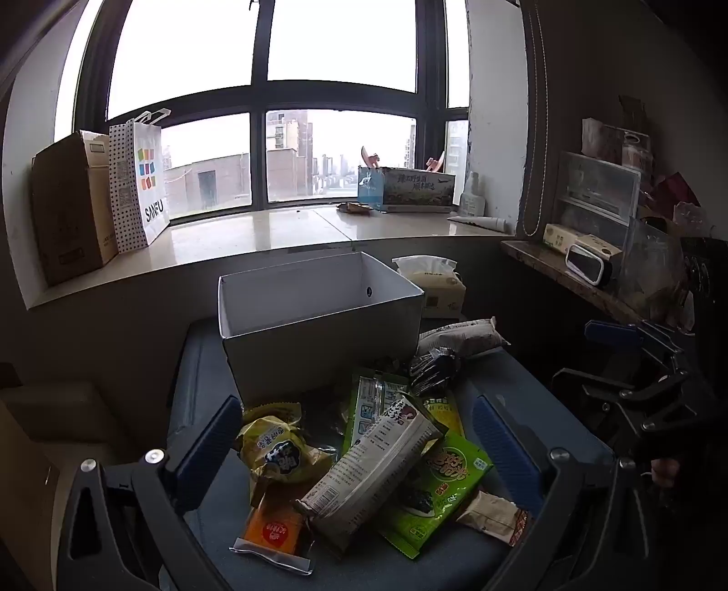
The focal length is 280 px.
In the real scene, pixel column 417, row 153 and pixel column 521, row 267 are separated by 0.69 m, point to point.
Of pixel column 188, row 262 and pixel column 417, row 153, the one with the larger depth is pixel column 417, row 153.
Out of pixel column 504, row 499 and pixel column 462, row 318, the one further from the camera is pixel column 462, row 318.
